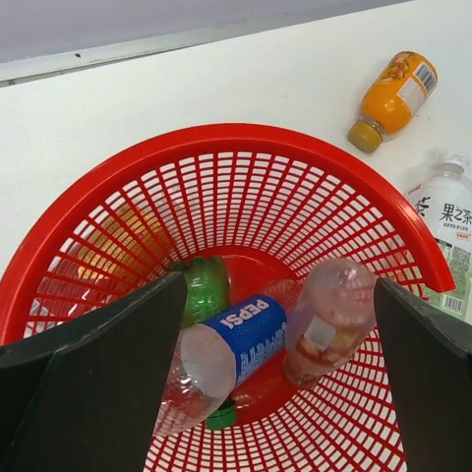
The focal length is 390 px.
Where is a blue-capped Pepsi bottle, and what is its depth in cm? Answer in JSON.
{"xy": [219, 351], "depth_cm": 27.0}
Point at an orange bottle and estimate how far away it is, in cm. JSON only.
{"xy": [407, 81], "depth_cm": 43.5}
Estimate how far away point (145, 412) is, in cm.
11.2
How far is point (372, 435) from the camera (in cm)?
26.7
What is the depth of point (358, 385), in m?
0.308
